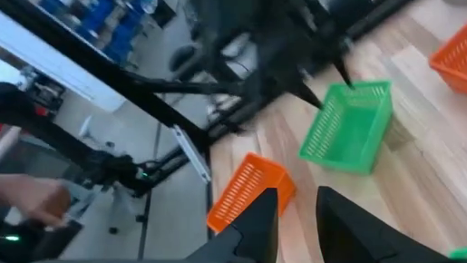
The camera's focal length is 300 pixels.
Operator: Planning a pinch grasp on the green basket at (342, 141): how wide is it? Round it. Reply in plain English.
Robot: Just about 5 in.
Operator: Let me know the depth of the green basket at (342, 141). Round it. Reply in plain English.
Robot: 21 in.
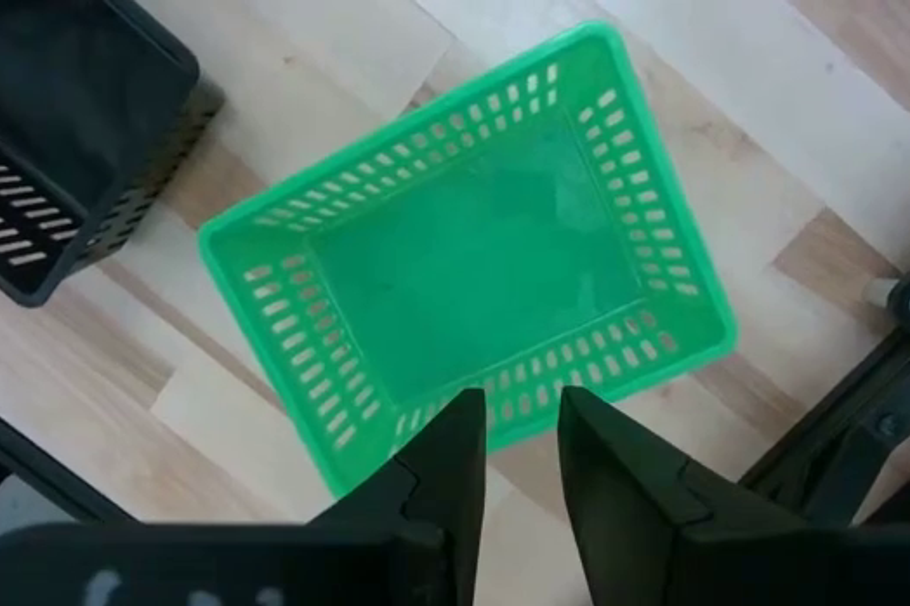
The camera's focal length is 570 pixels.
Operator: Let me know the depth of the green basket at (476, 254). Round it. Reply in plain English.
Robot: 10 in.
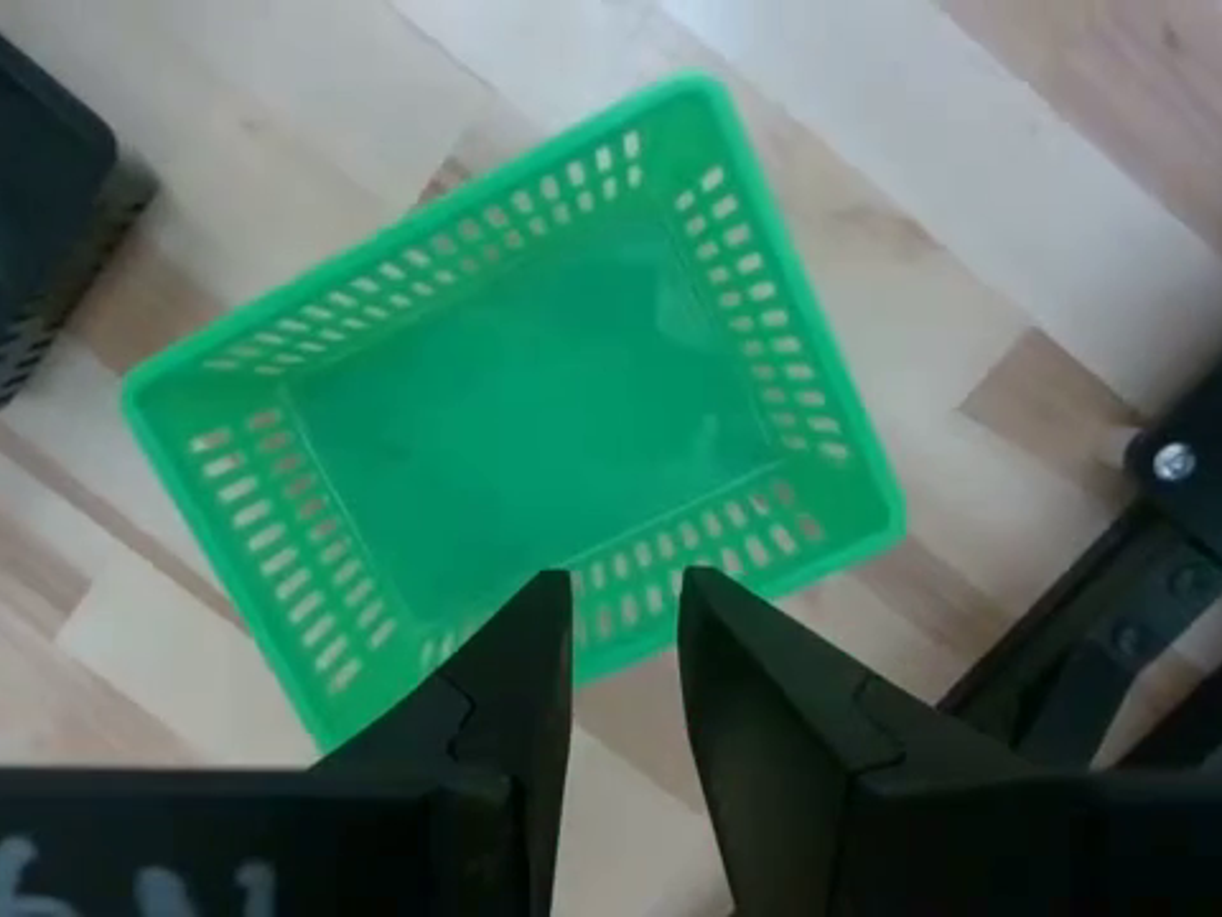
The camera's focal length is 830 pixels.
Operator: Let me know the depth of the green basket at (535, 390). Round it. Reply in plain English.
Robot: 10 in.
